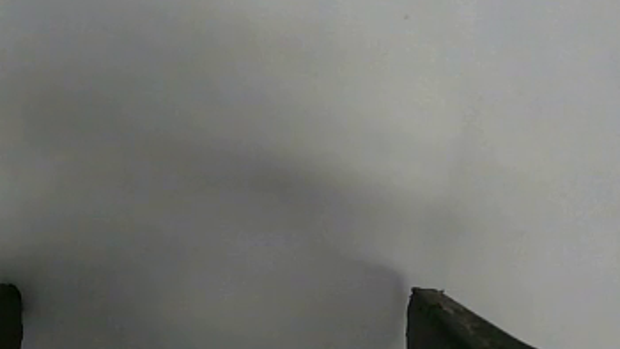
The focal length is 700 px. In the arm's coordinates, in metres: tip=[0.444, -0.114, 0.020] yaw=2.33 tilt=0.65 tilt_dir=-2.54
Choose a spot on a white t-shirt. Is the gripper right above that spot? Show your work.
White t-shirt: pixel (231, 68)
Going straight down, the gripper lands at: (207, 293)
Offset right in the picture: about 0.005 m
Offset up in the picture: about 0.049 m
Picture right, in the arm's axes = (cos(yaw), sin(yaw)) = (cos(2.33), sin(2.33)) = (-0.688, 0.725)
Picture up, in the arm's axes = (-sin(yaw), cos(yaw)) = (-0.725, -0.688)
Move = offset right * picture right + offset up * picture up = 0.005 * (-0.688, 0.725) + 0.049 * (-0.725, -0.688) = (-0.039, -0.030) m
New position = tip + move = (0.444, -0.114) + (-0.039, -0.030) = (0.405, -0.144) m
Distance to move = sqrt((-0.039)^2 + (-0.030)^2) = 0.049 m
Lined up (within 0.02 m)? 0.049 >= 0.02, so no
